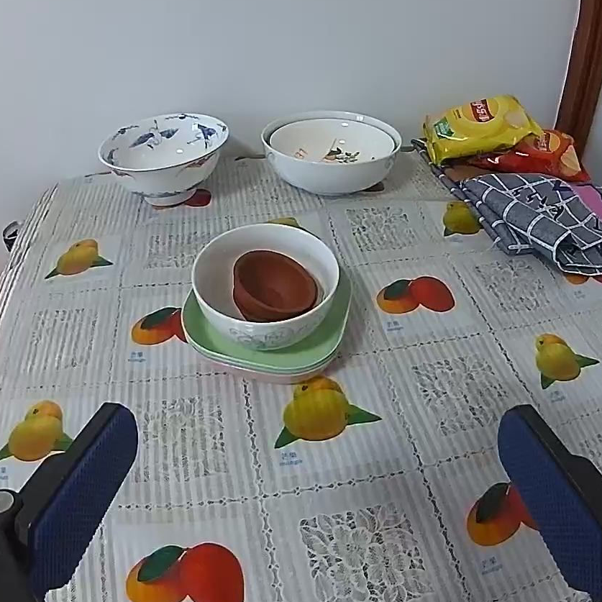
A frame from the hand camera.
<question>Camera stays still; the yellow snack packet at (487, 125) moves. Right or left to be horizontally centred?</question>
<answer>left</answer>
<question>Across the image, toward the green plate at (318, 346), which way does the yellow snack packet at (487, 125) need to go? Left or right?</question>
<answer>left</answer>
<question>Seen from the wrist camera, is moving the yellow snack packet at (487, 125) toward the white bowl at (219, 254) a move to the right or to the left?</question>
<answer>left</answer>
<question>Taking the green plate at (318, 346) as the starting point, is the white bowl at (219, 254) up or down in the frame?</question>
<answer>up</answer>
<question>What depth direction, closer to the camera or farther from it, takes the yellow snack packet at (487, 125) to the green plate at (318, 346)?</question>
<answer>closer</answer>
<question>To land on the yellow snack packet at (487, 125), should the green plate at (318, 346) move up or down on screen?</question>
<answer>up</answer>
